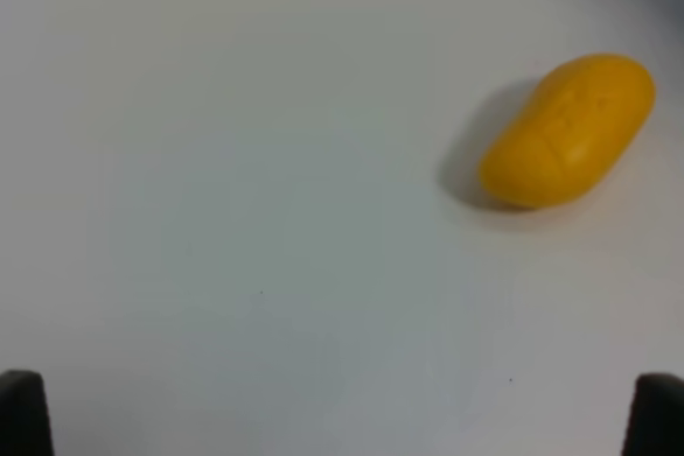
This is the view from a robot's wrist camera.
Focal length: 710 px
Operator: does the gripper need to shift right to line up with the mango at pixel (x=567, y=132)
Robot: Yes.
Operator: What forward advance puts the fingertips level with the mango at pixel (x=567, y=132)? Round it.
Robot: About 27 cm.
